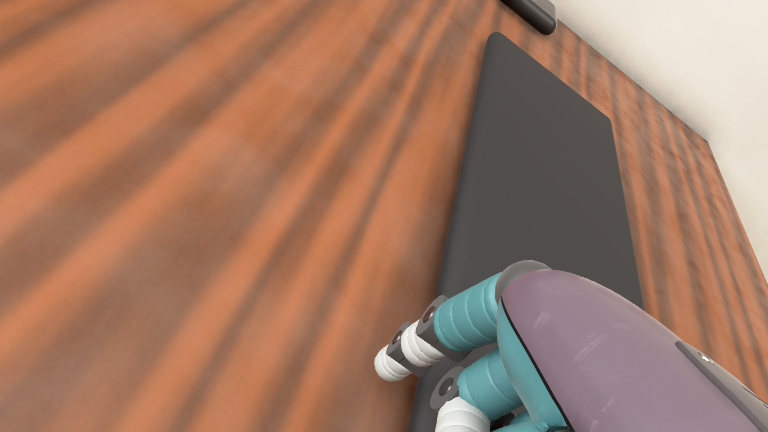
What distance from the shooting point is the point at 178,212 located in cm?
24.0

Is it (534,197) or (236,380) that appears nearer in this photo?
(236,380)

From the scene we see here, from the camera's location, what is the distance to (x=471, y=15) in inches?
23.01

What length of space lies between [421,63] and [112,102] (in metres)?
0.261

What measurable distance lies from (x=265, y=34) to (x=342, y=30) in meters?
0.076

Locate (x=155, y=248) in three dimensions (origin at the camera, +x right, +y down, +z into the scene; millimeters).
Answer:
(-91, 13, 224)

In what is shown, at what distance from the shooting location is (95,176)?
228mm

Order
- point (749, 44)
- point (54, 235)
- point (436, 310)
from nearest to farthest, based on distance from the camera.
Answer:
point (436, 310), point (54, 235), point (749, 44)

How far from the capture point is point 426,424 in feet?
0.747

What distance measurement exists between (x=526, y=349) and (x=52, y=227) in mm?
178

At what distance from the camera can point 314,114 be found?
335mm

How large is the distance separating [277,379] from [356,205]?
115 millimetres

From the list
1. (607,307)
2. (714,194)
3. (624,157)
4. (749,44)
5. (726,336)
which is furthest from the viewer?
(749,44)

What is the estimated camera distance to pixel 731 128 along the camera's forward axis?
81.2 centimetres

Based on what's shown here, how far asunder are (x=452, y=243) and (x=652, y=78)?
2.044 feet

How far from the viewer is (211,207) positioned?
0.252 meters

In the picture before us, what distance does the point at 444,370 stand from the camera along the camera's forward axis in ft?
0.813

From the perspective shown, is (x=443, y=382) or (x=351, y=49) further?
(x=351, y=49)

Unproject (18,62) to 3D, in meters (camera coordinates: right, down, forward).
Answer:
(-0.156, -0.065, 0.240)

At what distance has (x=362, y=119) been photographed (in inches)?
14.16

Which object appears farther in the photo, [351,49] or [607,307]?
[351,49]

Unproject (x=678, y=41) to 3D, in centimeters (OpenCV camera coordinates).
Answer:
(39.5, -23.4, 75.4)

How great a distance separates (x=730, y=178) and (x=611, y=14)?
12.92 inches
